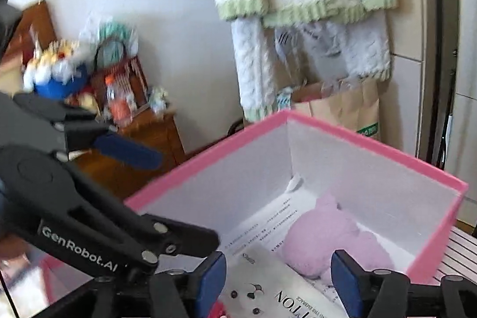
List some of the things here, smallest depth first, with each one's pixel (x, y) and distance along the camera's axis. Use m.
- purple plush toy: [309, 246]; 0.294 m
- pink storage box: [287, 159]; 0.377 m
- blue basket: [54, 89]; 0.896 m
- plastic bottle: [120, 110]; 0.998 m
- wooden cabinet: [123, 180]; 1.065 m
- brown paper bag: [355, 109]; 1.095 m

